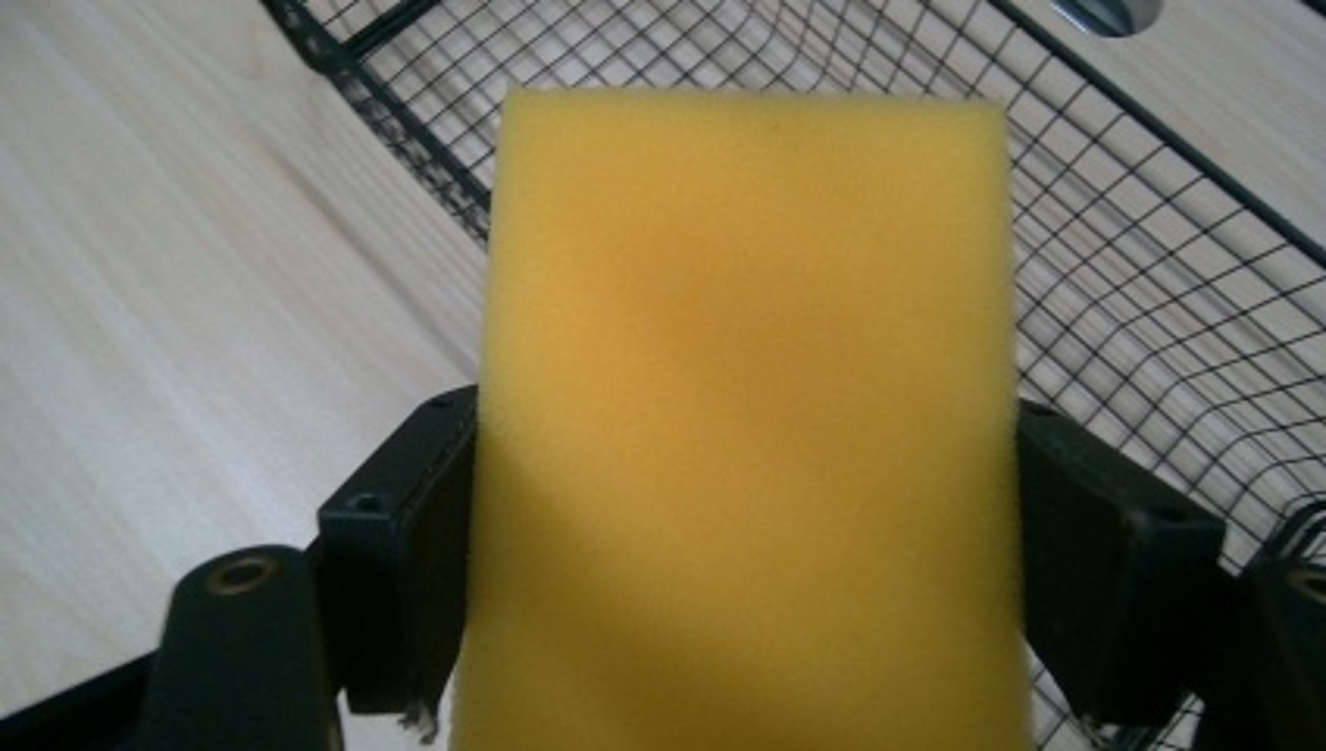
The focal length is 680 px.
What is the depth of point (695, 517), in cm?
8.0
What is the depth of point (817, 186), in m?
0.09
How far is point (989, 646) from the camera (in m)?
0.08
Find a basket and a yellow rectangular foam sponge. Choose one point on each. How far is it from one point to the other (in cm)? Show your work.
Basket: at (1171, 280), depth ~ 24.4 cm
Yellow rectangular foam sponge: at (742, 577), depth ~ 7.9 cm
Offset across the image ~ 18.4 cm
Depth offset = 24.4 - 7.9 = 16.5 cm
Total distance = sqrt(offset across the image**2 + depth offset**2) = sqrt(18.4**2 + 16.5**2) = 24.7 cm
